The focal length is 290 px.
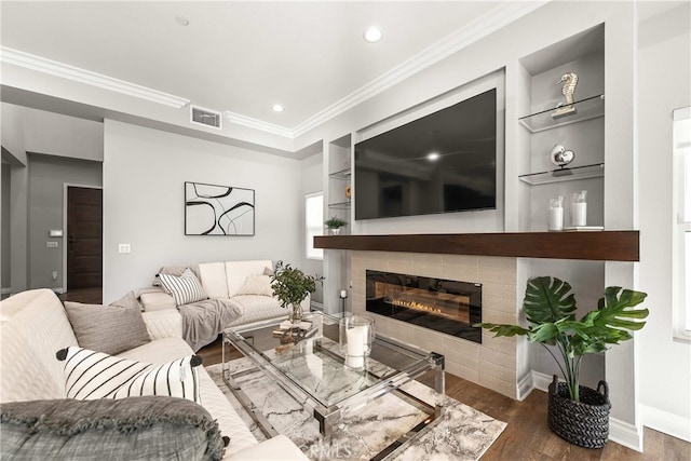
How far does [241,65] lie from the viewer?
2.75 metres

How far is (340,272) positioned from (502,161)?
8.07 feet

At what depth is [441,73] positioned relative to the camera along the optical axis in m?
2.56

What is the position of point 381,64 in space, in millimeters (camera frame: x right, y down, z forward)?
(340, -1565, 2740)

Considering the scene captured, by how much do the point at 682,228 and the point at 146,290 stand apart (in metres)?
4.57

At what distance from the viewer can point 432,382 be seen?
228 cm

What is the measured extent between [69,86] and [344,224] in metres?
3.10

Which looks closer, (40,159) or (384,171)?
(384,171)

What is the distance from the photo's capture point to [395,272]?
2.88 m

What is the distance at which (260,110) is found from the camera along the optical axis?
12.2 ft

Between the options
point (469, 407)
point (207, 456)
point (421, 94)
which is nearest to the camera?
point (207, 456)

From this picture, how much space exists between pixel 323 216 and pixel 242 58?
2.09 metres

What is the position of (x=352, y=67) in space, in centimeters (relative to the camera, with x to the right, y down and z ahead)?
(7, -156, 279)

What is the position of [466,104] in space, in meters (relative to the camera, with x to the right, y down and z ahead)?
(0.99, -1.03, 2.38)

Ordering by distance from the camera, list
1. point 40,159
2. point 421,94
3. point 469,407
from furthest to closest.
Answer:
1. point 40,159
2. point 421,94
3. point 469,407

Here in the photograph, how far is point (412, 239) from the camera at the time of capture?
102 inches

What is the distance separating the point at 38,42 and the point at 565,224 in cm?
442

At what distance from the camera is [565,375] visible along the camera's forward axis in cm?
180

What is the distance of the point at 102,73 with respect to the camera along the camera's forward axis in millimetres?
2928

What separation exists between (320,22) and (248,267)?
2.92m

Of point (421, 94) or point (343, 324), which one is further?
point (421, 94)

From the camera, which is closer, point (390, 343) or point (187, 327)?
point (390, 343)

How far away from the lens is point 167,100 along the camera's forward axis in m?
3.39
